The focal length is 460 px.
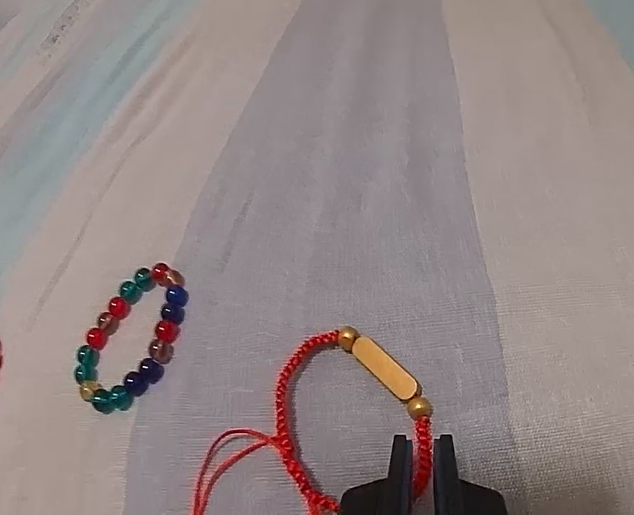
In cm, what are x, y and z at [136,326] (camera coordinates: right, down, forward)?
(-8.7, 2.9, 20.3)

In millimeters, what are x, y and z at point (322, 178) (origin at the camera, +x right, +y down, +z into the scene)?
(2, -41, 234)

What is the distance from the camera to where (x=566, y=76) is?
0.262 m

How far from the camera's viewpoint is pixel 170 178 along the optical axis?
274mm

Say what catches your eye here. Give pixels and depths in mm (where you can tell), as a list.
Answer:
- red cord bracelet [297, 405]
- gold bar [387, 368]: 154 mm

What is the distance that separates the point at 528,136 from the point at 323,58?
179mm

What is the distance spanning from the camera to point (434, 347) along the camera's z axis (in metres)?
0.158

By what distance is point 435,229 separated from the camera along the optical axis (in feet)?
0.637

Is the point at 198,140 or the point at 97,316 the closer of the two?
the point at 97,316

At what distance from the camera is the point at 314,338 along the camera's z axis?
17.0 centimetres

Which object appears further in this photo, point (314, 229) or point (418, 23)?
point (418, 23)

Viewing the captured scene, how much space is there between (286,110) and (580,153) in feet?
0.600

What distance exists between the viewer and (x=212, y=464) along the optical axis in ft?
0.497

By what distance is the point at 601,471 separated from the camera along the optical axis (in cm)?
11.3

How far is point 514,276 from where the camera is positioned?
16.9 centimetres

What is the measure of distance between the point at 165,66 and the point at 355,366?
0.384 metres

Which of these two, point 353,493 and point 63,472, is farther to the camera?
point 63,472

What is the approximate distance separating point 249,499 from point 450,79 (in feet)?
0.875
